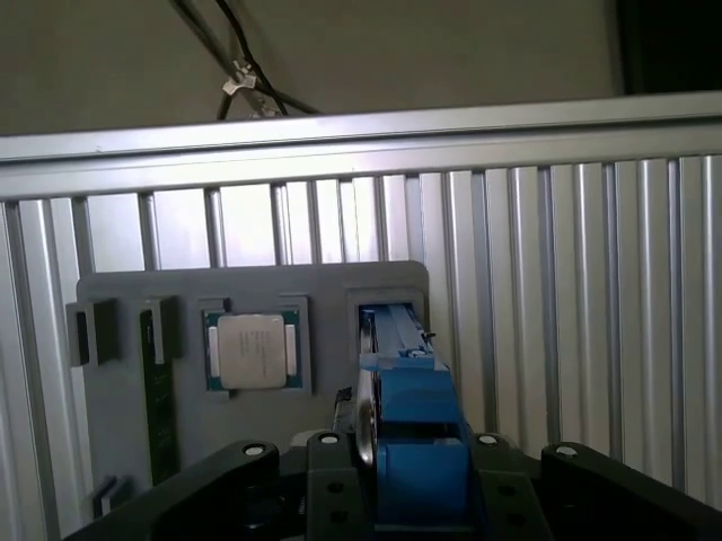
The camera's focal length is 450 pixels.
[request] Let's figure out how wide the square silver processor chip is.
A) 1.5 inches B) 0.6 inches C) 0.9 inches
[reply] A
